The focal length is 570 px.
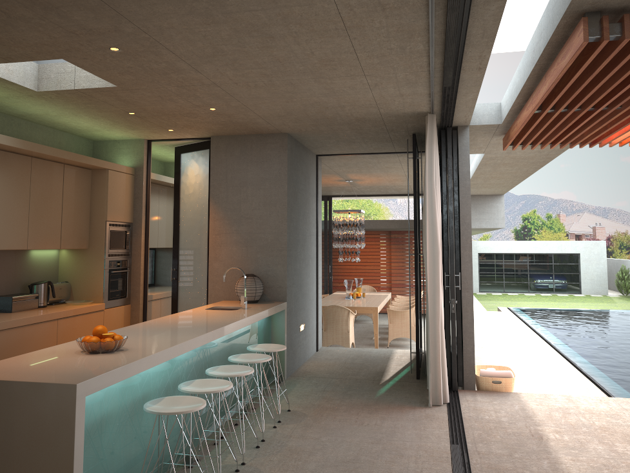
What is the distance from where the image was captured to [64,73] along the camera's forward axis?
4961mm

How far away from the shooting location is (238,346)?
5726 millimetres

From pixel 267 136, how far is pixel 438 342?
3159 millimetres

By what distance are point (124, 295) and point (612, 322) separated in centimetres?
1211

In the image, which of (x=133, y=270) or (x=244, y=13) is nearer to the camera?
(x=244, y=13)

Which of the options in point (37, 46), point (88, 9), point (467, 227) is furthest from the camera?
point (467, 227)

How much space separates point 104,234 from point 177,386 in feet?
9.88

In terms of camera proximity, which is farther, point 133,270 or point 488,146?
point 488,146

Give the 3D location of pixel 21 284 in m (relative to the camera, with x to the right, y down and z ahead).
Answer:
(-3.19, 0.52, 6.25)

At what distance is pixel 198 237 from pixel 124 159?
1.39m

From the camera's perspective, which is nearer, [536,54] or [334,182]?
[536,54]

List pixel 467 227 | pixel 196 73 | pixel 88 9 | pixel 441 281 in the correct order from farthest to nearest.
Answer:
pixel 467 227, pixel 441 281, pixel 196 73, pixel 88 9

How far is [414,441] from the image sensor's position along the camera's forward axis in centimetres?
476

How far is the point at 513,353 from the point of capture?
10214mm

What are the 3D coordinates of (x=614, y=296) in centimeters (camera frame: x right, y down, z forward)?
(1500, 298, 2889)

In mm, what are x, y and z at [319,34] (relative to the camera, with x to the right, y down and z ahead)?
(30, -1316, 3630)

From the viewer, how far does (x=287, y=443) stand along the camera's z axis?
4698 millimetres

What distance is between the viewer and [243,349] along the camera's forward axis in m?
5.86

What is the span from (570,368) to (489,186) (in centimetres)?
544

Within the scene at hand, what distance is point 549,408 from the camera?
5.77m

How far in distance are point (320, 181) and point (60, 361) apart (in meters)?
5.96

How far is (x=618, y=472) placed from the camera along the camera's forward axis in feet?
13.7

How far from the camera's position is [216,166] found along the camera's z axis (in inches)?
280
